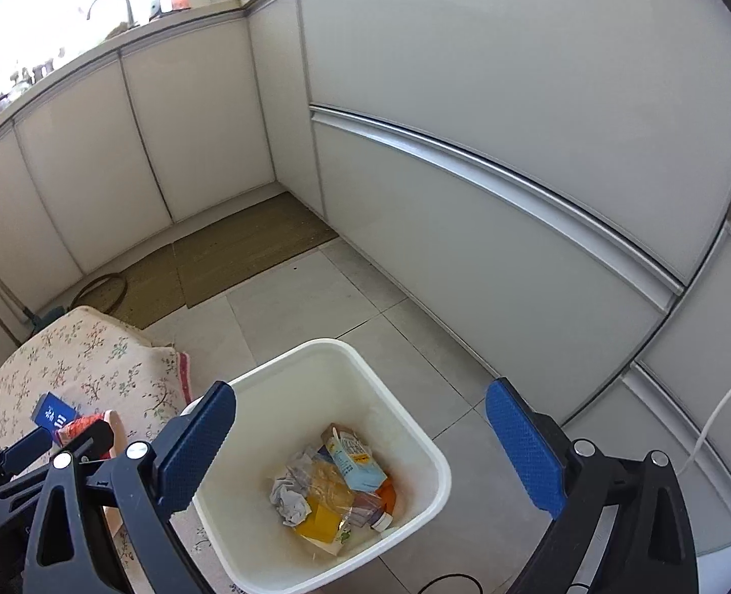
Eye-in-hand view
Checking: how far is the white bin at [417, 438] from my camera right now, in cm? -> 26.0 cm
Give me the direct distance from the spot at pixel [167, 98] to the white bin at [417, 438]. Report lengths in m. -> 1.027 m
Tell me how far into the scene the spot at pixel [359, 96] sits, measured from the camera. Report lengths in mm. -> 447 mm
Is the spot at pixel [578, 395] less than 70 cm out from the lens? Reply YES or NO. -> YES
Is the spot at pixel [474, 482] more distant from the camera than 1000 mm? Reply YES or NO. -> NO
